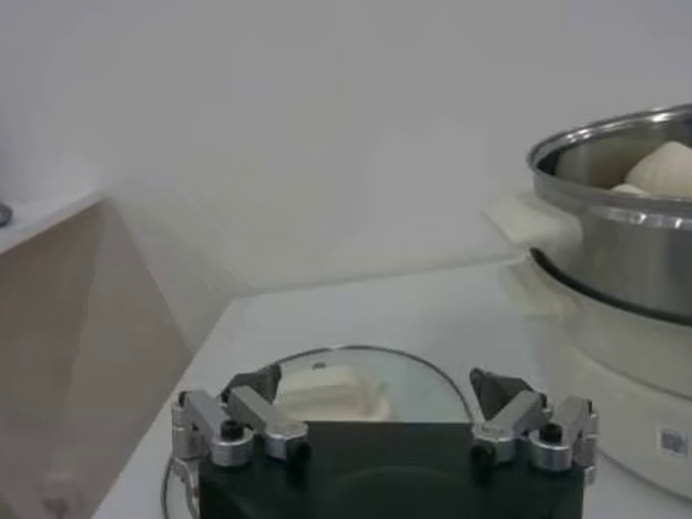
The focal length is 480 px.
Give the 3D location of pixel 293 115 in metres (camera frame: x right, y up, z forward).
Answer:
(-0.074, 0.203, 0.684)

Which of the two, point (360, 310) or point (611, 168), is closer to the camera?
point (611, 168)

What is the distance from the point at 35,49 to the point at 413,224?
0.596 m

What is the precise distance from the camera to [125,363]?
2.918 ft

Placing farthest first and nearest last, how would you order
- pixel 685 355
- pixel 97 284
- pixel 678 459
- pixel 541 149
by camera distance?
pixel 97 284
pixel 541 149
pixel 678 459
pixel 685 355

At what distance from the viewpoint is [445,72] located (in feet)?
2.096

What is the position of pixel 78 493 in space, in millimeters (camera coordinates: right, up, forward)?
(-573, -500, 1044)

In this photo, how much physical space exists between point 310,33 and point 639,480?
60.7cm

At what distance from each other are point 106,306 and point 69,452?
0.379 meters

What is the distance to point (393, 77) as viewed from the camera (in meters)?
0.649

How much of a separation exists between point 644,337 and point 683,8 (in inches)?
19.73

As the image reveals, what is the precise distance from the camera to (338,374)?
1.405ft

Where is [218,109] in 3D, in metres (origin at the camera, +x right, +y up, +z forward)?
(-0.182, 0.214, 0.693)

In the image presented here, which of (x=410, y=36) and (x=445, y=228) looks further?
(x=445, y=228)

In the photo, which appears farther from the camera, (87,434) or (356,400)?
(87,434)

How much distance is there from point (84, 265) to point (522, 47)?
0.753m

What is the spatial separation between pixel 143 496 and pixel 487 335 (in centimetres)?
38.4

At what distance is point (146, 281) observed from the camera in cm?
81.5

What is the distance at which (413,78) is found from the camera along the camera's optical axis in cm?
64.6

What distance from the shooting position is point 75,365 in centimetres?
90.5

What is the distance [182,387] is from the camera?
1.936ft

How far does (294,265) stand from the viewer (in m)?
0.768

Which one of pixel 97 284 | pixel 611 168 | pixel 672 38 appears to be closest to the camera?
pixel 611 168
